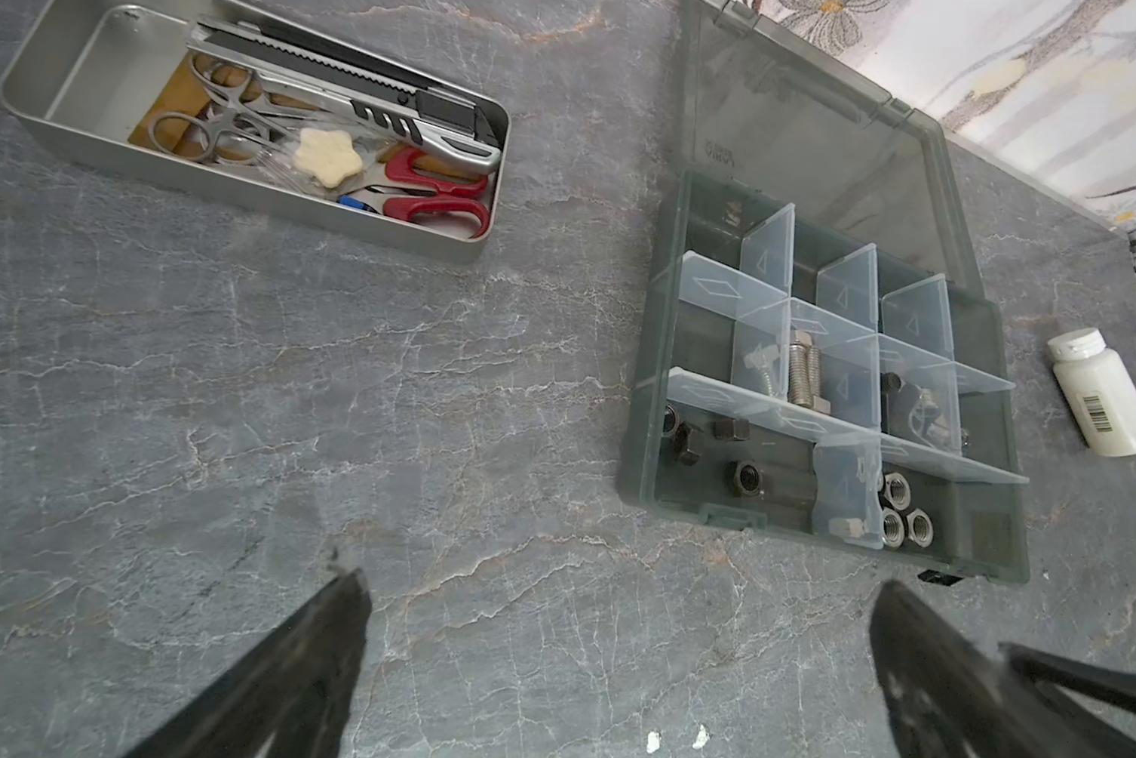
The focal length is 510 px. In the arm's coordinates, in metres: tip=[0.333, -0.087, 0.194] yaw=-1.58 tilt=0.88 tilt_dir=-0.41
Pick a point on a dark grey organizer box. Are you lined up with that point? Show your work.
Dark grey organizer box: pixel (815, 172)
Spot straight below the gripper: (457, 535)
Gap right in the picture ≈ 0.265 m
Gap up in the picture ≈ 0.256 m
Picture right, in the arm's axes = (cos(yaw), sin(yaw)) = (cos(-1.58), sin(-1.58)) = (-0.009, -1.000)
Picture up, in the arm's axes = (-sin(yaw), cos(yaw)) = (1.000, -0.009)
Move = gap right * picture right + gap up * picture up = 0.265 * (-0.009, -1.000) + 0.256 * (1.000, -0.009) = (0.254, -0.267) m
Target = tip + move = (0.333, -0.087) + (0.254, -0.267) = (0.587, -0.354) m
Length of the move = sqrt(0.254^2 + (-0.267)^2) = 0.369 m
Lined up (within 0.02 m)? 0.369 >= 0.02, so no
